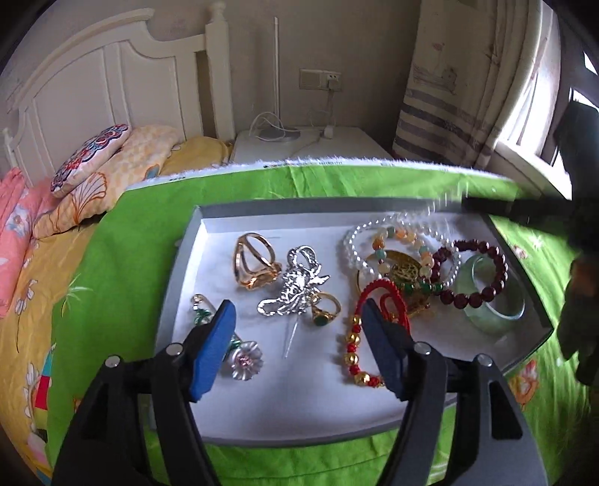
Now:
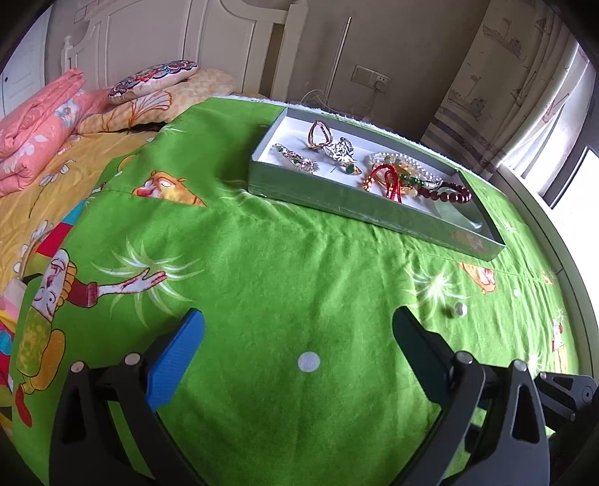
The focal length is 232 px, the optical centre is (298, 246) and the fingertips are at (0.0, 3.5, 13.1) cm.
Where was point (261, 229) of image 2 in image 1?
out of view
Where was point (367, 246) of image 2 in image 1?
[362, 470]
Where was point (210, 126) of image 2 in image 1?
[115, 269]
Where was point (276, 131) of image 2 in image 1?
[189, 265]
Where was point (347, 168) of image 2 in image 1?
[315, 315]
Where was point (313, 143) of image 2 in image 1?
[249, 274]
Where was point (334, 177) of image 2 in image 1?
[293, 354]
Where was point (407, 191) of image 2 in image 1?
[420, 315]
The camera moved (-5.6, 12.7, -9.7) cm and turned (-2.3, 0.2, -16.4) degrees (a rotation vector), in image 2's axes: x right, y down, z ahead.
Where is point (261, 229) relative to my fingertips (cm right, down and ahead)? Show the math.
Match in image 1: out of view, so can't triangulate
Depth by eye: about 16.7 cm
Right of the camera = (x - centre x) * depth / focal length = (261 - 298) * 16.7 / 232 = -2.7 cm
Down from the camera = (y - centre y) * depth / focal length = (229 - 246) * 16.7 / 232 = -1.2 cm
Offset = (right, down, depth) - fingertips = (-2.7, -1.2, 16.7) - (0.0, 3.5, 13.1) = (-2.7, -4.7, 3.6) cm
Is that point where the fingertips would close? no
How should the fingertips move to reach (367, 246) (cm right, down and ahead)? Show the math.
Match in image 1: (362, 470)
Lens distortion: too large to triangulate
Depth by eye: about 17.9 cm
Right of the camera: about 5.5 cm
Down from the camera: about 0.0 cm
Offset = (right, down, depth) - fingertips = (5.5, 0.0, 17.9) - (0.0, 3.5, 13.1) = (5.5, -3.5, 4.8) cm
Is that point where the fingertips would close? no
